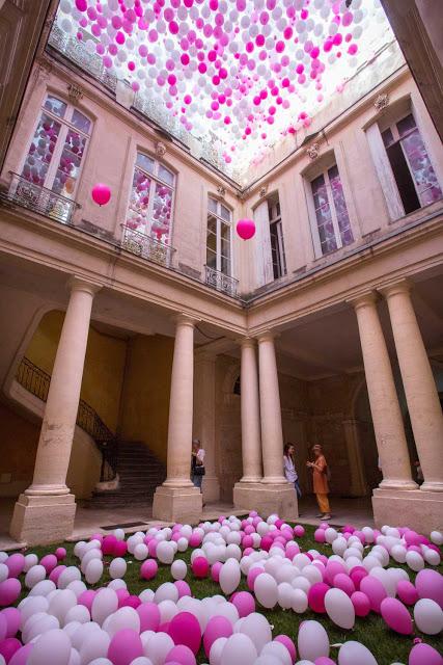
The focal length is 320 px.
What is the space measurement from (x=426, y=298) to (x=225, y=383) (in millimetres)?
6293

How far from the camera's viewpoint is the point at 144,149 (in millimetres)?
9117

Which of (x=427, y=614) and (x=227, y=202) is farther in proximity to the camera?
(x=227, y=202)

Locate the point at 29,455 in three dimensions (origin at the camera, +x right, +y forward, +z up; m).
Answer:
(-6.77, 11.18, -4.33)

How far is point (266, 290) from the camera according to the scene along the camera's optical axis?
9.49m

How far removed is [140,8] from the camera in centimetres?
560

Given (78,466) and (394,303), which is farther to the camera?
(78,466)

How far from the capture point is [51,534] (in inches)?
192

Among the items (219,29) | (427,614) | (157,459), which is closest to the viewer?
(427,614)

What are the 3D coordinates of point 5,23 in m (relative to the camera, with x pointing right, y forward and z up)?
(-1.83, 2.70, 2.62)

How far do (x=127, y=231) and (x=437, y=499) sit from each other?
8.20m

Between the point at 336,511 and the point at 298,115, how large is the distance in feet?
37.3

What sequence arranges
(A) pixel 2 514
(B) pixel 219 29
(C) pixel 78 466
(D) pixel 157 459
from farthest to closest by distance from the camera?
(D) pixel 157 459 > (C) pixel 78 466 > (A) pixel 2 514 > (B) pixel 219 29

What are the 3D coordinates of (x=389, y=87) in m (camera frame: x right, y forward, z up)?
(4.22, 7.96, 6.13)

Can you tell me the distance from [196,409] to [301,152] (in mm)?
8621

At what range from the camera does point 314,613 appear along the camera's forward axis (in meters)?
2.65

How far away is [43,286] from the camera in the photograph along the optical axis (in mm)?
6844

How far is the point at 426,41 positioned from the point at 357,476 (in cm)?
1199

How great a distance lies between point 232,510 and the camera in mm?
7645

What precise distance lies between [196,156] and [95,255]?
601cm

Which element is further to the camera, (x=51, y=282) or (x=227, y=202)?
(x=227, y=202)

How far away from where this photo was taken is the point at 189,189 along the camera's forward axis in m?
9.74

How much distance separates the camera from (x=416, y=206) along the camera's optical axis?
8.13 meters
